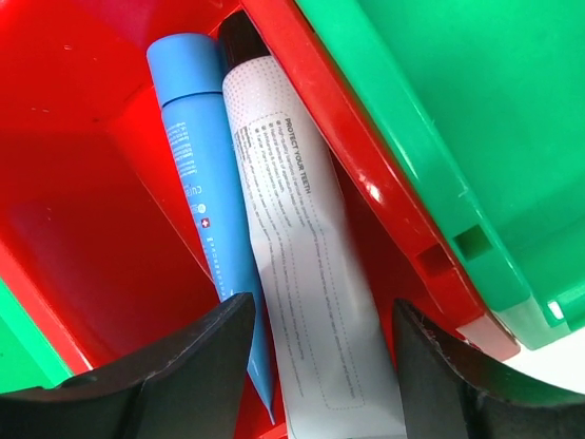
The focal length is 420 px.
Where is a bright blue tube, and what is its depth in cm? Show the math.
Position in the image: (186, 68)
Opposite edges: (178, 35), (270, 405)
Size in pixels = sqrt((270 - 178)^2 + (405 - 35)^2) = 381 px
Real size ≈ 13.9 cm
Depth = focal length * real size / size in pixels = 420 * 13.9 / 381 = 15.3 cm
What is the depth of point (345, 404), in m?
0.132
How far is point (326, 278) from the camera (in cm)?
13.2
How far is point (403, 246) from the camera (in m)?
0.100
